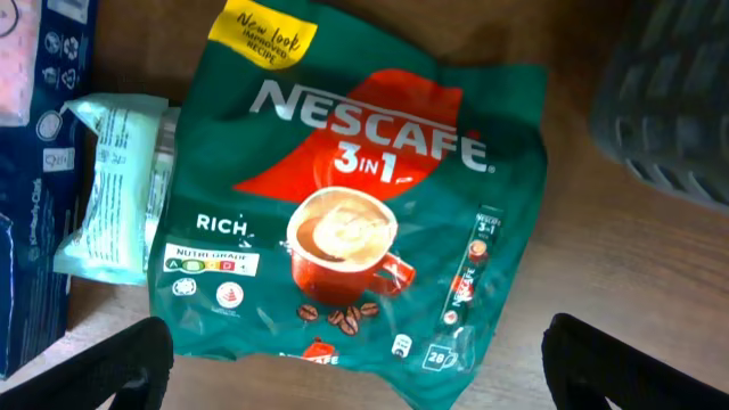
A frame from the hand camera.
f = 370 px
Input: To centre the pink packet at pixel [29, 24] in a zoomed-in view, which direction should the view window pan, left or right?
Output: left
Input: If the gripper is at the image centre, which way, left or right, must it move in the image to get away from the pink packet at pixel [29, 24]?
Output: right
